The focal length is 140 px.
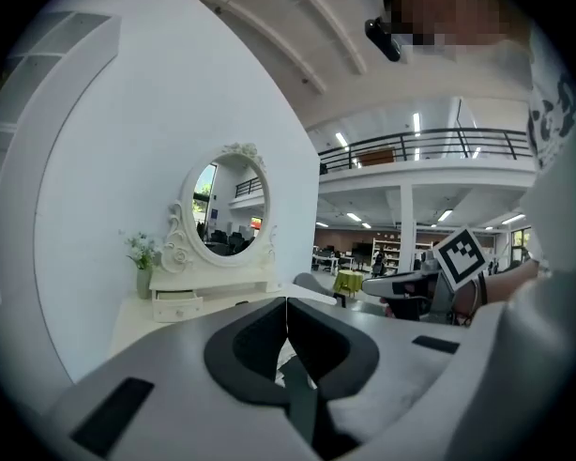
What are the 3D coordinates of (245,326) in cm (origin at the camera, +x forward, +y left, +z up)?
(6.5, 2.2, -5.0)

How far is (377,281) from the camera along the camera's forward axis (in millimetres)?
193

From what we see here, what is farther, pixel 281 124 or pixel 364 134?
pixel 364 134

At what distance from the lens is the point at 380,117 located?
10.312 feet

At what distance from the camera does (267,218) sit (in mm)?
891

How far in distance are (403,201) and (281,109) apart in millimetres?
2515

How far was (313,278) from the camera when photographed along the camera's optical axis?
4.419ft

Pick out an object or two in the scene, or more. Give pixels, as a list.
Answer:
- oval mirror [226,209]

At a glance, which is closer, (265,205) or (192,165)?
(192,165)

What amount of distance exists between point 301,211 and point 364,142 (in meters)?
3.18

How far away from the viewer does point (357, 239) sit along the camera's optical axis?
6.16 meters

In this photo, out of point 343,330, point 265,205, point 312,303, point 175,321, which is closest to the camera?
point 343,330

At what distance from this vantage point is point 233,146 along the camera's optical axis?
2.212ft

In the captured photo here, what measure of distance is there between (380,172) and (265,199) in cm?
267.2

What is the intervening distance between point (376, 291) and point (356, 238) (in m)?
6.72

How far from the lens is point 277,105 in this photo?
95.5 cm

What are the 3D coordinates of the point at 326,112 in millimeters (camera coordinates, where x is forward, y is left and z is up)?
(3427, -1168, 3510)

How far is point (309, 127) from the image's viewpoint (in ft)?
12.78
